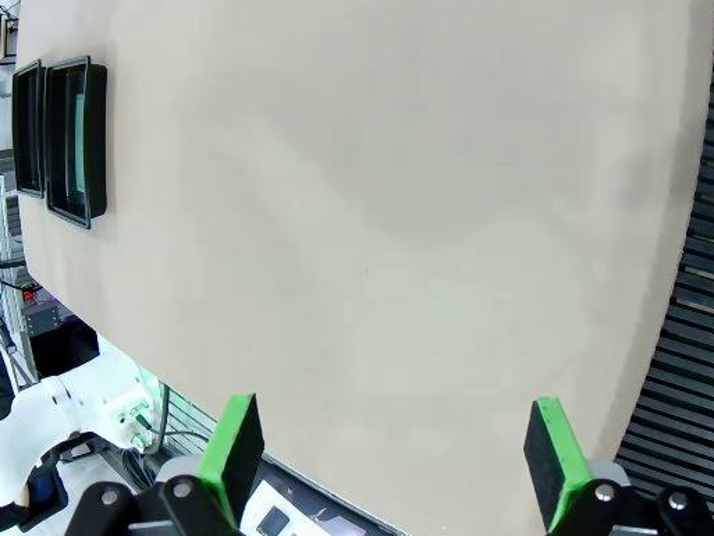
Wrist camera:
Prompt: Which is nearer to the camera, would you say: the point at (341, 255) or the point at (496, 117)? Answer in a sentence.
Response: Of the point at (496, 117) and the point at (341, 255), the one nearer the lens is the point at (496, 117).

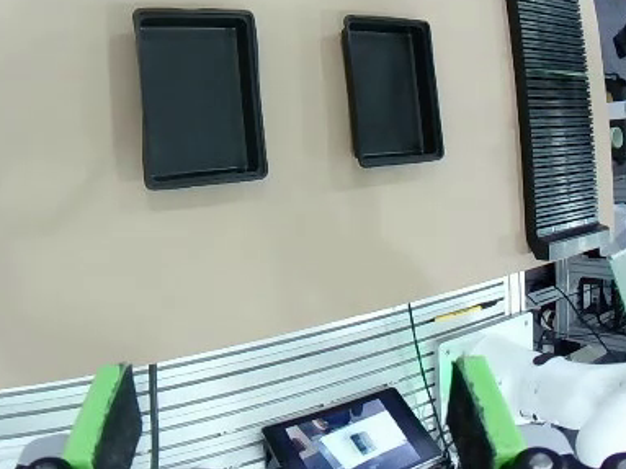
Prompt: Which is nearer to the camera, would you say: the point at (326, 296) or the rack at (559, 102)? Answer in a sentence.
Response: Of the rack at (559, 102) and the point at (326, 296), the one nearer the lens is the point at (326, 296).

